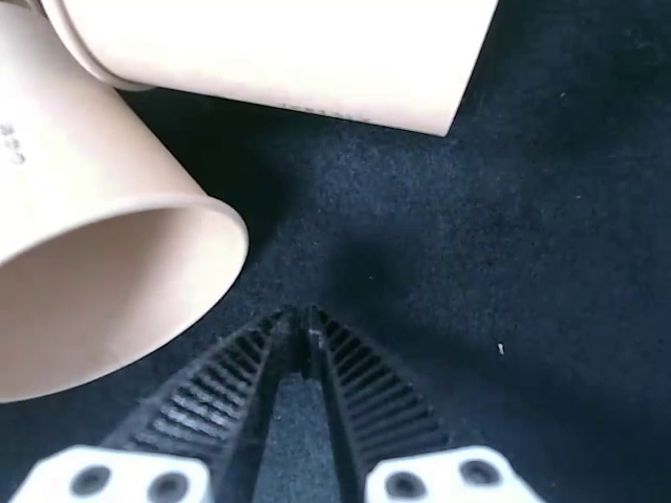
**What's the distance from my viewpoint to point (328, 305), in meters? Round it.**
About 0.18 m from the camera.

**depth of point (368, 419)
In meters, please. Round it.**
0.09 m, roughly.

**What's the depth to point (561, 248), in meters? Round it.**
About 0.15 m from the camera.

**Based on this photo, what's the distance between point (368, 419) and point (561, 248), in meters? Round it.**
The distance is about 0.10 m.

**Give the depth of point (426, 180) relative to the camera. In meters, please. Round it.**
Roughly 0.17 m.

